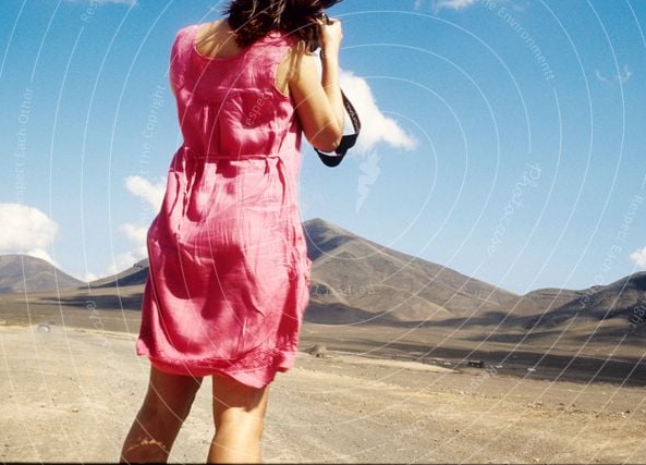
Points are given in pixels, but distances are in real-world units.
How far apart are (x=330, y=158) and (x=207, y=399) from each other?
4346 millimetres

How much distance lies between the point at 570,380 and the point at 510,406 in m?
3.97

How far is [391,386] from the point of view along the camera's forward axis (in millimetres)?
9170

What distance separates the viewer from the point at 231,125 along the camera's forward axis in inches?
110

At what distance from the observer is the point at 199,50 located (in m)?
2.87

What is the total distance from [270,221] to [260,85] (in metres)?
0.48

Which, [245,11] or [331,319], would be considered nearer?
[245,11]

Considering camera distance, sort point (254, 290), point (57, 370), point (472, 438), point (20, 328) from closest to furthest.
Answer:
point (254, 290) → point (472, 438) → point (57, 370) → point (20, 328)

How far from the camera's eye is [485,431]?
6.02 m

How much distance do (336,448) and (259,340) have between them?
8.43 feet

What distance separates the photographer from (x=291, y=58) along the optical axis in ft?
8.99

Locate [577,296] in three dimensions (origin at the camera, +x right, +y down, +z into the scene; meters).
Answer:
(8.20, 2.07, 24.97)

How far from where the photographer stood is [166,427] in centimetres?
287

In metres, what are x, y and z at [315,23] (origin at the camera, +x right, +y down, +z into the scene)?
(-0.03, -0.76, 2.84)

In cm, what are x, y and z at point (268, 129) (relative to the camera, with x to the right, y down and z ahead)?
(-19, -36, 276)

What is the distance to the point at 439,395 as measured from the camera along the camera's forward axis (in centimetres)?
836

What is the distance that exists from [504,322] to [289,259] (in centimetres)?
2439

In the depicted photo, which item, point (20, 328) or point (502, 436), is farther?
point (20, 328)

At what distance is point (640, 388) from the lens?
35.0 ft

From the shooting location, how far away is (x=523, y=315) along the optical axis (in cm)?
2797

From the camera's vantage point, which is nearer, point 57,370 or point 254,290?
point 254,290

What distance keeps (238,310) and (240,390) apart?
0.28m

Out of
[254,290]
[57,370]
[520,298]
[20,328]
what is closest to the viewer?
[254,290]
